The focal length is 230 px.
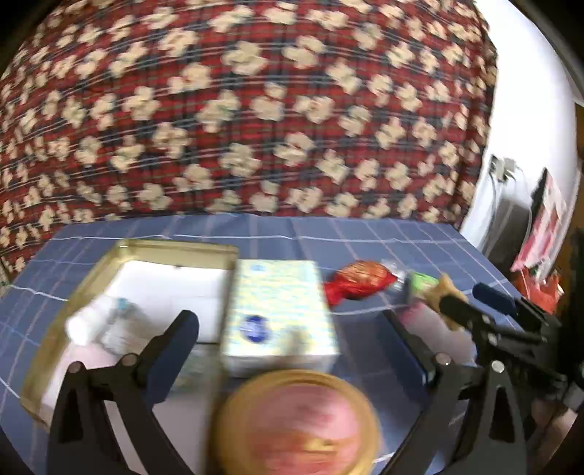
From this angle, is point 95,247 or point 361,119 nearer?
point 95,247

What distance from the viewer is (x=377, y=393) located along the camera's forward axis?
0.17 meters

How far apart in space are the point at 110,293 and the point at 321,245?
1.179ft

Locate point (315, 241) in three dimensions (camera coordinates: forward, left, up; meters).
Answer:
(0.417, -0.056, 0.015)

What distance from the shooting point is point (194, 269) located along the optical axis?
0.30 meters

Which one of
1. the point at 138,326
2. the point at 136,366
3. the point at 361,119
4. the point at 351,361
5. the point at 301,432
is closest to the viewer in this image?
the point at 136,366

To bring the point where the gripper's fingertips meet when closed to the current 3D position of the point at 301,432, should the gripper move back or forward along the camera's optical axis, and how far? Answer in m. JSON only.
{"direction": "back", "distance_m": 0.024}

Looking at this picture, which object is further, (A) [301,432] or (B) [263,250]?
(B) [263,250]

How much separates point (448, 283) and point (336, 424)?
212 millimetres

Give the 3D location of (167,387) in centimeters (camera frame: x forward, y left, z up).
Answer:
(6.8, 4.8, -5.5)

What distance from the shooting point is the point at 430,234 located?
0.51m

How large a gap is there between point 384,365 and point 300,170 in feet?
1.28

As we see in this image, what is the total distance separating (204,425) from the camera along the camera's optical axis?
0.13 meters

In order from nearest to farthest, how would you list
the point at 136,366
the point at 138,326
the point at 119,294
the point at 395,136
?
the point at 136,366
the point at 138,326
the point at 119,294
the point at 395,136

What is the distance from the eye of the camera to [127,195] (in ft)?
1.28

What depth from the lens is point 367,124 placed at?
41.1 cm

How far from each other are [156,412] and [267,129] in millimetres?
454

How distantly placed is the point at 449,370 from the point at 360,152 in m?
0.49

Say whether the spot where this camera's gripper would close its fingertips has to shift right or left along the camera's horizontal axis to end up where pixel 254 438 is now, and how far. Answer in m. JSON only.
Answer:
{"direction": "left", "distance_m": 0.019}

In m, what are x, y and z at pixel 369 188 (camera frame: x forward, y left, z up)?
(0.506, -0.206, 0.151)

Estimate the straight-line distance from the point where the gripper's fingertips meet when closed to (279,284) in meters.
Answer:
0.10

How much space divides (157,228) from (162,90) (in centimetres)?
27.6

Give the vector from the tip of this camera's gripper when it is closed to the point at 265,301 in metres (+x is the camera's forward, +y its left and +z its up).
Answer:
(0.073, 0.019, -0.013)

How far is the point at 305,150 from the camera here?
16.68 inches

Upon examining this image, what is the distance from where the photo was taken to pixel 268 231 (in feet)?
1.41

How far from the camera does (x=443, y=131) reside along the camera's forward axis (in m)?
0.42

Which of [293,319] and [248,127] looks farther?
[248,127]
